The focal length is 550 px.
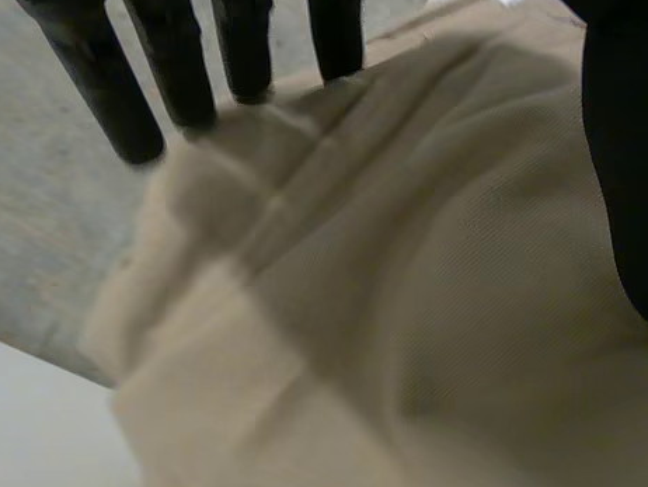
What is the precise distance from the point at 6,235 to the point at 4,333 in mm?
86

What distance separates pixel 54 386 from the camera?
1.514 ft

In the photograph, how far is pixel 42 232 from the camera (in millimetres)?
484

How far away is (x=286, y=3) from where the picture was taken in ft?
1.731

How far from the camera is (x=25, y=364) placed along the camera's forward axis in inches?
18.32

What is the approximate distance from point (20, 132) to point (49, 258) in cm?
10.8

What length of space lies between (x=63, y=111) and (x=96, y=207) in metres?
0.083

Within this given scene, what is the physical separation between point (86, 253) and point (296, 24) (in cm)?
28.7

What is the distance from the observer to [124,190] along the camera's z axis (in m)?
0.501

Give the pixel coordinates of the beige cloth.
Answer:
(431, 392)

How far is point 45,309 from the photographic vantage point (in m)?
0.492

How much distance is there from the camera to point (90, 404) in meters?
0.469

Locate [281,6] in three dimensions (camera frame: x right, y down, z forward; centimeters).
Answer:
(-3.9, -22.2, 52.6)

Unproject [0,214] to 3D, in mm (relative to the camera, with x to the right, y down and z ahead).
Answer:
(-271, -24, 471)

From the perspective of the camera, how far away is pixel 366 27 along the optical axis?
0.557m
